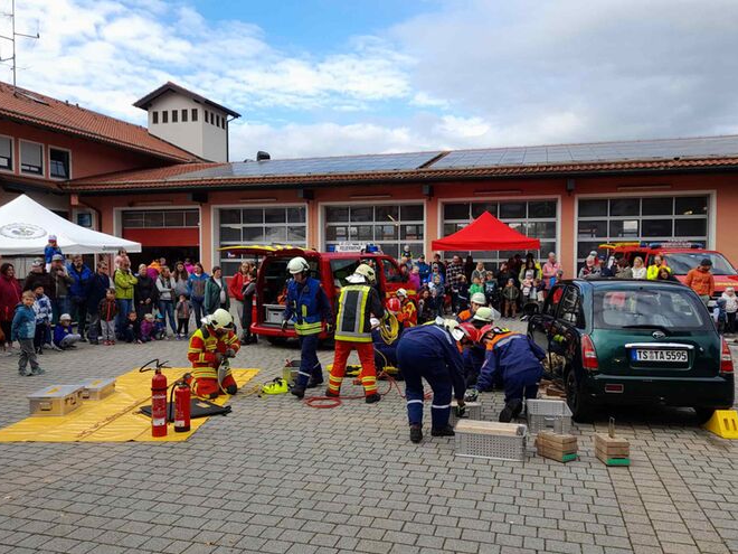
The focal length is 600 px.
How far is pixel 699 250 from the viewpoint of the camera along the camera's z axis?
1456 cm

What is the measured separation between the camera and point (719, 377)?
6264 mm

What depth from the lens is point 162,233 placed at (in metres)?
22.8

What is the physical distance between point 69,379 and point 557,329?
281 inches

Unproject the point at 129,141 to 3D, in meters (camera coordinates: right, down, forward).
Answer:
(-11.11, -6.27, 27.38)

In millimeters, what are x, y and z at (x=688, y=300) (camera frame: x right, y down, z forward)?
(3622, 266, 6853)

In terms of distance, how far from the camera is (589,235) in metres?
18.5

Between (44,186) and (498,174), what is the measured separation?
51.7 ft

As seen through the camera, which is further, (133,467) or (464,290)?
(464,290)

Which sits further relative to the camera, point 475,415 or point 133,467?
point 475,415

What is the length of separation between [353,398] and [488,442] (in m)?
2.73

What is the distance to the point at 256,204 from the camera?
21.4m

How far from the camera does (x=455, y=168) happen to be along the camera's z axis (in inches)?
736

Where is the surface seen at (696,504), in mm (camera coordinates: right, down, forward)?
(2477, 1720, 4577)

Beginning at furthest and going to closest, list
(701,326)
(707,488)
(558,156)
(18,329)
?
1. (558,156)
2. (18,329)
3. (701,326)
4. (707,488)

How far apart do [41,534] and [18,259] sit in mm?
19130

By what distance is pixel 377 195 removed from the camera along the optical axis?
19996mm

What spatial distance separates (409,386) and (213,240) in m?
17.0

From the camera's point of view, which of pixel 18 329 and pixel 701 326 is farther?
pixel 18 329

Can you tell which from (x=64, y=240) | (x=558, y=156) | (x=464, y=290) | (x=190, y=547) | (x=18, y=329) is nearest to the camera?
(x=190, y=547)

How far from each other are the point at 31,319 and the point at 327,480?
261 inches

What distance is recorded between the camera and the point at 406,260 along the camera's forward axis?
16481mm

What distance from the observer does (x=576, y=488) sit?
4856mm
